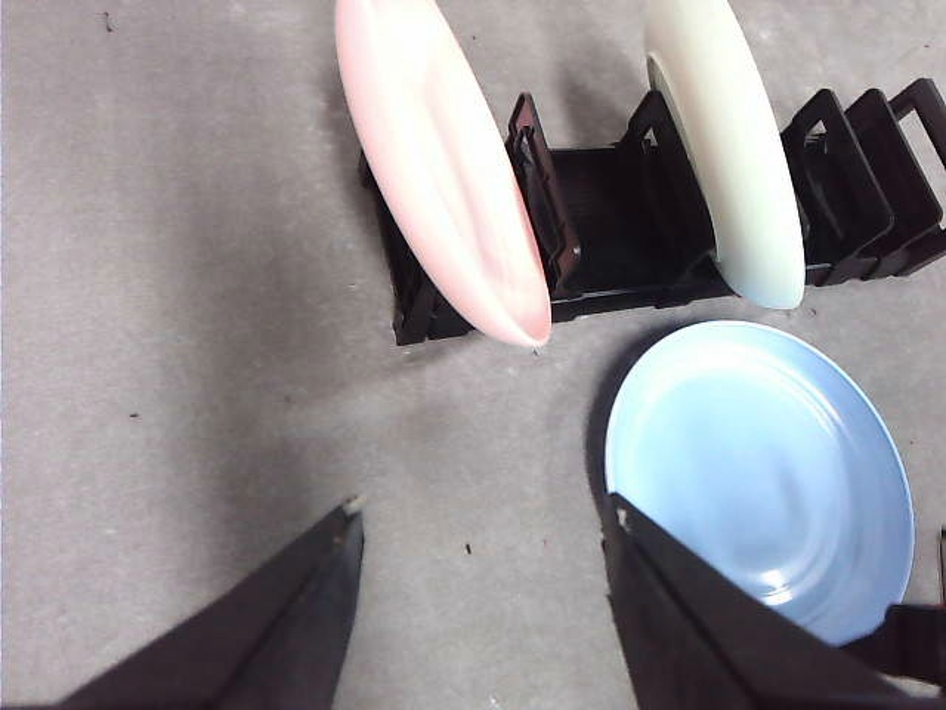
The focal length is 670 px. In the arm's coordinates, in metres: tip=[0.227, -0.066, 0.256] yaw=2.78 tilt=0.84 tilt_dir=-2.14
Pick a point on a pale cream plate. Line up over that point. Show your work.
Pale cream plate: at (726, 148)
Where the gripper would land: (375, 626)
Gap right in the image ≈ 0.129 m
Gap up in the image ≈ 0.189 m
Image right, in the arm's axes = (cos(yaw), sin(yaw)) = (cos(2.78), sin(2.78)) = (-0.935, 0.354)
Image up, in the arm's axes = (-sin(yaw), cos(yaw)) = (-0.354, -0.935)
Move = gap right * image right + gap up * image up = 0.129 * (-0.935, 0.354) + 0.189 * (-0.354, -0.935) = (-0.188, -0.131) m
Goal = tip + move = (0.227, -0.066) + (-0.188, -0.131) = (0.039, -0.197) m
Length of the move = sqrt((-0.188)^2 + (-0.131)^2) = 0.229 m
Lined up before moving (within 0.02 m)? 0.229 >= 0.02, so no
